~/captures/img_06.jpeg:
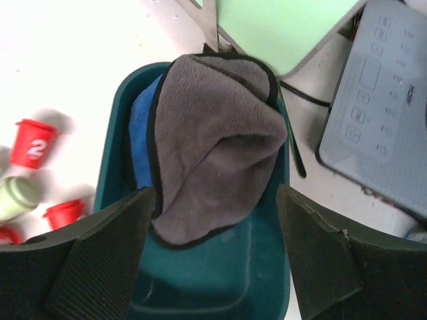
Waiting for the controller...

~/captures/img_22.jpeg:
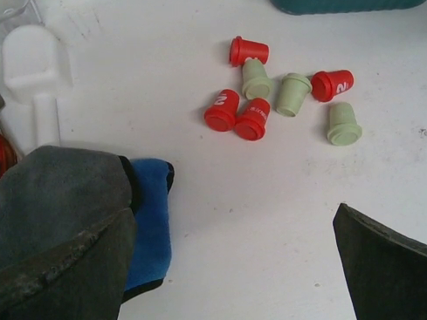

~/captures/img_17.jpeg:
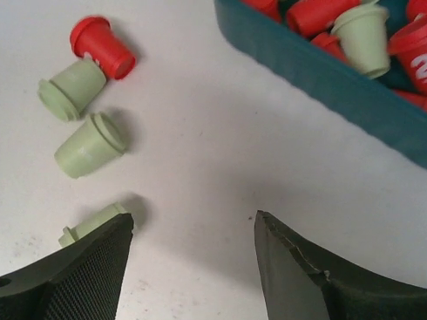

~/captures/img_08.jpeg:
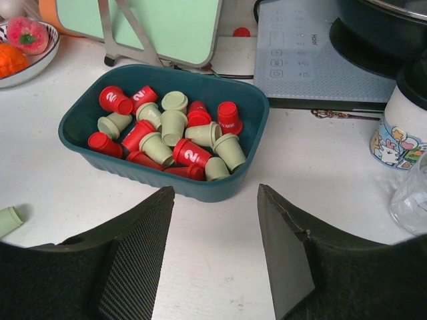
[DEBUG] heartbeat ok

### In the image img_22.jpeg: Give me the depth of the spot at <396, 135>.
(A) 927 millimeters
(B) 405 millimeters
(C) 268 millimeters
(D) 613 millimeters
(B)

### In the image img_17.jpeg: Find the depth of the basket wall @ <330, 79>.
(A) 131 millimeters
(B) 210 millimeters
(B)

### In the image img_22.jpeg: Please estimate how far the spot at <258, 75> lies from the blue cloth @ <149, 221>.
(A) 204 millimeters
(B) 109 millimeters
(A)

